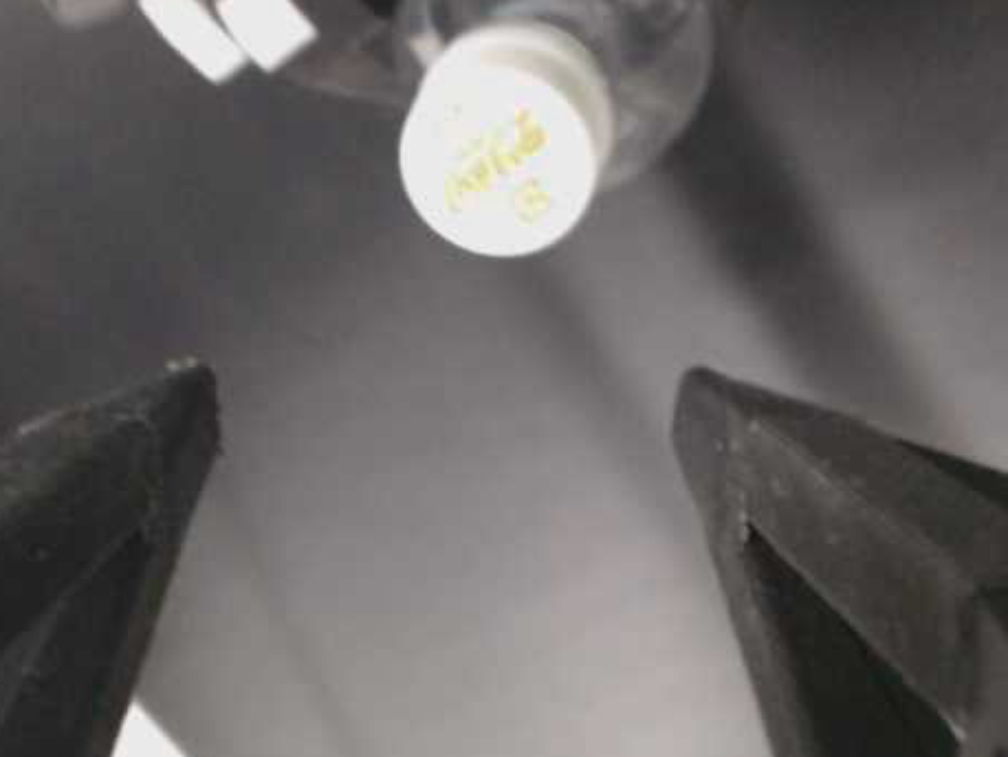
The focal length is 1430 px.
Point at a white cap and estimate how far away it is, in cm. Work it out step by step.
Position in the image: (505, 139)
Edges: (463, 248), (551, 27)
Apparent size = √((551 - 463)² + (248 - 27)²) = 238 px
Real size ≈ 4.0 cm
Distance = focal length × real size / apparent size = 1430 × 4.0 / 238 = 24.0 cm
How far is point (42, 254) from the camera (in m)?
0.47
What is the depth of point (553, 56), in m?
0.23
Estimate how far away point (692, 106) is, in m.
0.29
